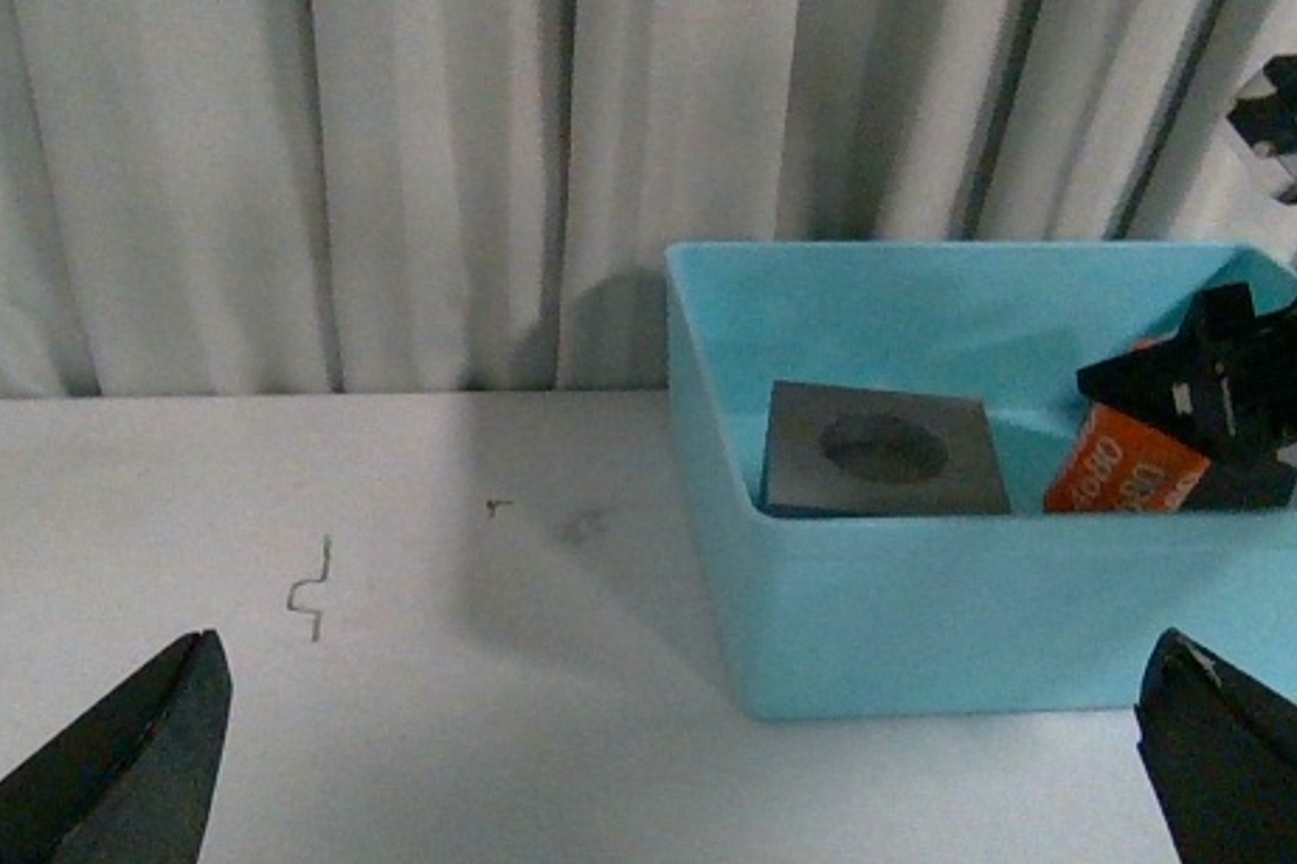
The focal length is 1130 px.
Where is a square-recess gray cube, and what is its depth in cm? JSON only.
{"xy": [851, 454], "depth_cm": 45.8}
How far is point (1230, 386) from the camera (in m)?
0.395
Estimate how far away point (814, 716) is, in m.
0.431
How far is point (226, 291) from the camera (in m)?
0.594
